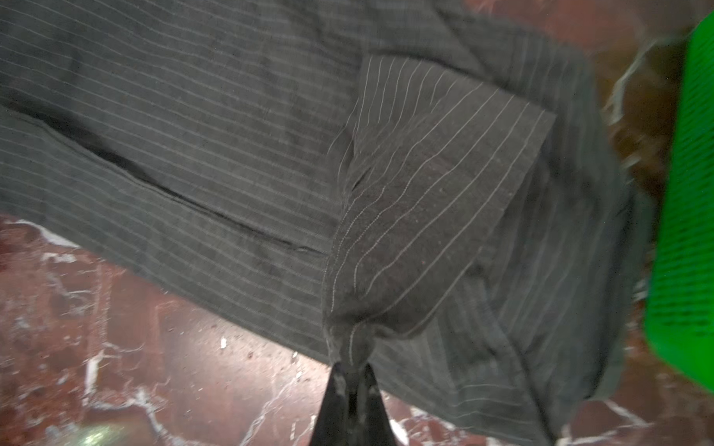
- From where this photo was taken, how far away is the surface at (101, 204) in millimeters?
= 258
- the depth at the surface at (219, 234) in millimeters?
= 253
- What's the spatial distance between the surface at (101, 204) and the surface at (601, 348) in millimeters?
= 484
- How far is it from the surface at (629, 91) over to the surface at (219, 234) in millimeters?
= 412
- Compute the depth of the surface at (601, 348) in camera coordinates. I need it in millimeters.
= 232
